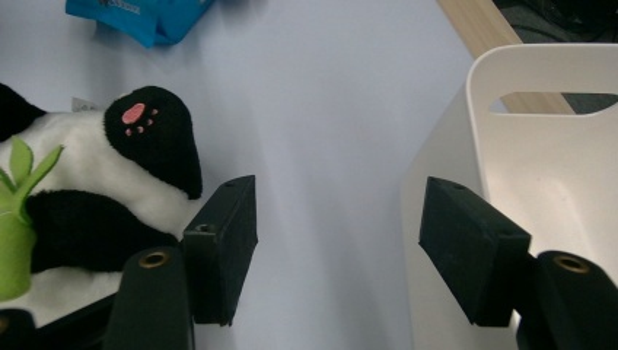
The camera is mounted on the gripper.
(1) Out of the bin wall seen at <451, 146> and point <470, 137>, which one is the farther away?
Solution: Of the bin wall seen at <451, 146> and point <470, 137>, the camera is farther from the bin wall seen at <451, 146>.
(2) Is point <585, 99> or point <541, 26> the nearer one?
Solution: Of point <585, 99> and point <541, 26>, the one in front from the camera's view is point <585, 99>.
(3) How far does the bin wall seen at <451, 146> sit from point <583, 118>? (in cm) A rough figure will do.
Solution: As the crow flies, point <583, 118> to the bin wall seen at <451, 146> is 14 centimetres.
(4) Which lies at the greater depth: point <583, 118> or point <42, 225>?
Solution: Of point <583, 118> and point <42, 225>, the camera is farther from point <583, 118>.
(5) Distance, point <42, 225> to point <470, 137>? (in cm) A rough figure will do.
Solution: Taking depth into account, point <42, 225> and point <470, 137> are 21 centimetres apart.
